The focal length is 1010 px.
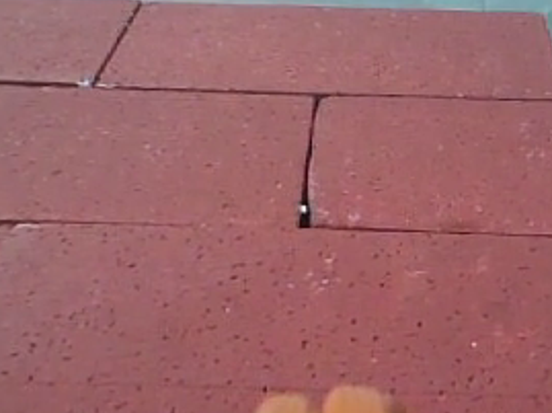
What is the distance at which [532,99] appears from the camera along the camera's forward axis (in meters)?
0.487

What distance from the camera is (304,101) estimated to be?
48.8 centimetres

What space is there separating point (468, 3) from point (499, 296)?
370 millimetres

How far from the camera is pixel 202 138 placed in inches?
18.10

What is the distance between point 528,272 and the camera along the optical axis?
36.8 centimetres

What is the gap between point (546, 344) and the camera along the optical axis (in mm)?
334

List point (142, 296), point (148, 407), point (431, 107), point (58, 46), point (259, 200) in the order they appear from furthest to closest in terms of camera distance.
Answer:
point (58, 46) → point (431, 107) → point (259, 200) → point (142, 296) → point (148, 407)

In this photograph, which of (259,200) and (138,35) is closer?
(259,200)

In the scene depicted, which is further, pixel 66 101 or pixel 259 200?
pixel 66 101

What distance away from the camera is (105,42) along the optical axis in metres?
0.552

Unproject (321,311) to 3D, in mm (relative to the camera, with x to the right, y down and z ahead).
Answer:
(16, 37, 352)

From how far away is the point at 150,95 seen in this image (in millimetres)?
498

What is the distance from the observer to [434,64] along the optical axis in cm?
52.1

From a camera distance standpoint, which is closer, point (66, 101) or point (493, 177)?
point (493, 177)

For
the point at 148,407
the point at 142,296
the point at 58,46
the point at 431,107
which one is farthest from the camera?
the point at 58,46

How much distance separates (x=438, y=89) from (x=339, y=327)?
190 millimetres

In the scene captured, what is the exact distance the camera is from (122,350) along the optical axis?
0.337 metres

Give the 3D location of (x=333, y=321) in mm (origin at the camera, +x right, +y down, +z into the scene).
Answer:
(20, 40, 348)

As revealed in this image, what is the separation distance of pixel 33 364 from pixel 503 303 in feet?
0.527

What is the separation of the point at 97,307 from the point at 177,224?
0.056 m

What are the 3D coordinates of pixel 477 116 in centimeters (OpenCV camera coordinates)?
(9.5, -4.3, 47.2)

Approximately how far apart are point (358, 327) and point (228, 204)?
0.306 feet

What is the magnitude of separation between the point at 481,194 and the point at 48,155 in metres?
0.189
